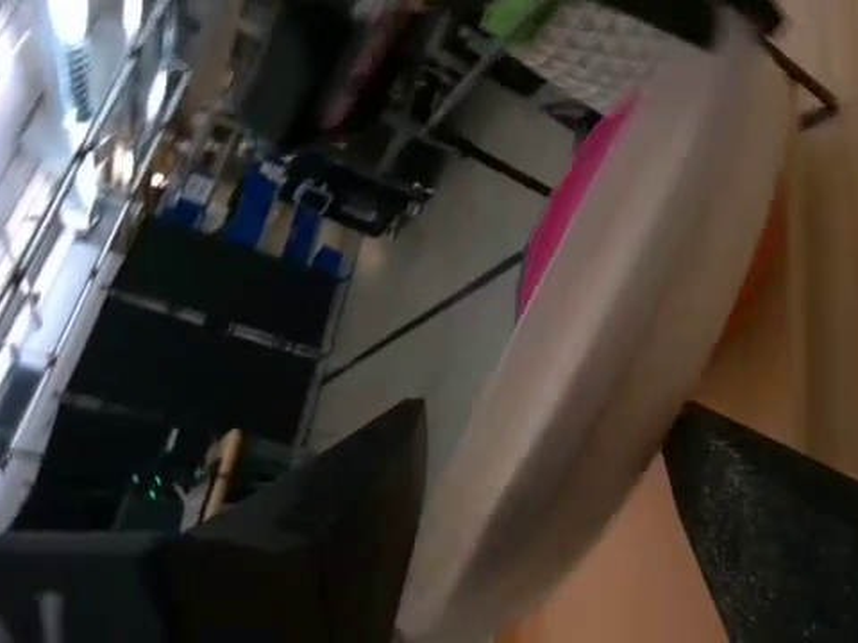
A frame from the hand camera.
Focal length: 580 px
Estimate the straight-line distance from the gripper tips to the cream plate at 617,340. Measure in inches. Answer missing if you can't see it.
Close to 0.9 inches.
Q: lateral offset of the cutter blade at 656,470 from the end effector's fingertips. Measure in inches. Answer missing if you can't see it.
missing
